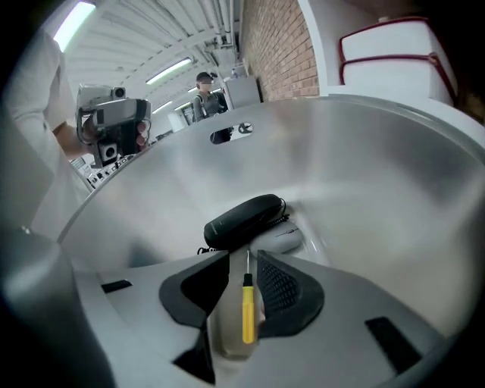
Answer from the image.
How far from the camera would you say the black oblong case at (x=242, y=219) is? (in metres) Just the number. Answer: 0.225
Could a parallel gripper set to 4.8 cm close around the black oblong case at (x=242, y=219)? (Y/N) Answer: N
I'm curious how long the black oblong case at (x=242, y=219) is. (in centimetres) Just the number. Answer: 19.0
